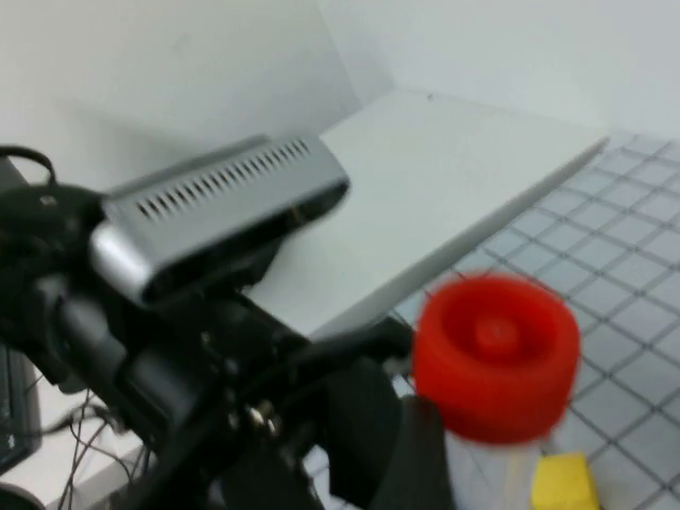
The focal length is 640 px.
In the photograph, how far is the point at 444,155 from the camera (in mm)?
901

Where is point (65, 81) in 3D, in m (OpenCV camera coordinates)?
(-0.442, -0.303, 1.075)

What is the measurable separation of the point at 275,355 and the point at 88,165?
1040 millimetres

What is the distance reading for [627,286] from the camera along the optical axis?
1.808 ft

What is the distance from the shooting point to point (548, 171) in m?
0.752

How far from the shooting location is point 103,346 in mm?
240

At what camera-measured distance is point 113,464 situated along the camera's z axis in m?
0.668

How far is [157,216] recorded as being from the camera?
0.608ft

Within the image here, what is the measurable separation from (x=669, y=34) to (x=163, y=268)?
1.931 feet

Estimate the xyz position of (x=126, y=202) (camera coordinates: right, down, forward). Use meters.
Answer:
(-0.058, -0.017, 0.184)

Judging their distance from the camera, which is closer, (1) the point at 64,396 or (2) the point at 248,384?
(2) the point at 248,384

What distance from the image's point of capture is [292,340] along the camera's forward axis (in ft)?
0.768

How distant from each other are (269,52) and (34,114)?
423 millimetres

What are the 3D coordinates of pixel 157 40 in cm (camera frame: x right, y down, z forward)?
(-29.7, -38.2, 110.6)

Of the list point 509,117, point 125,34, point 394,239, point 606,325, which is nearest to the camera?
point 606,325

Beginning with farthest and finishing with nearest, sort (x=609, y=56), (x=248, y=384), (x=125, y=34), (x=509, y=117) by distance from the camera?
(x=125, y=34)
(x=509, y=117)
(x=609, y=56)
(x=248, y=384)

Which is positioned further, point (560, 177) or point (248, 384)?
point (560, 177)

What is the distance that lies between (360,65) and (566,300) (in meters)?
0.811

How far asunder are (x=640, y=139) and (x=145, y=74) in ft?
2.634

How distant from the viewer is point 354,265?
783mm

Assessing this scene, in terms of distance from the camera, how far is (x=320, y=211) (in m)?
0.223

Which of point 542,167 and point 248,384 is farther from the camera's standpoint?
point 542,167

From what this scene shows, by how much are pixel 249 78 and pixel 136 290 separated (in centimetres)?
108.9
